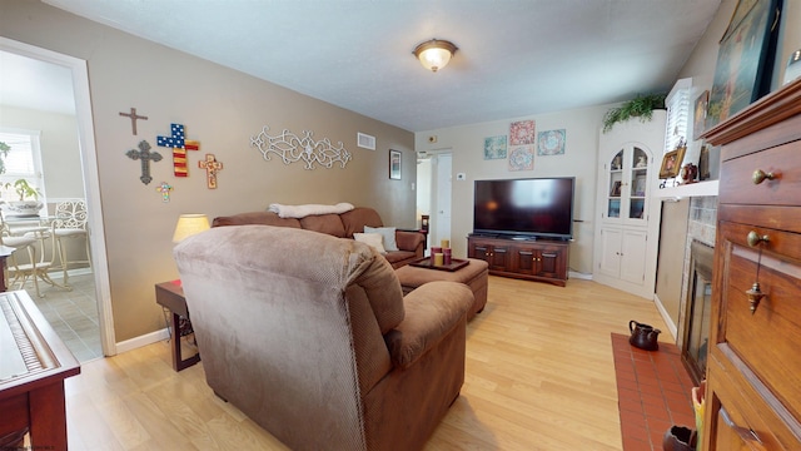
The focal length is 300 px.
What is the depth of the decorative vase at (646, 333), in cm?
227.9
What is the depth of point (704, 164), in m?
2.105
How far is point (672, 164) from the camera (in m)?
2.528
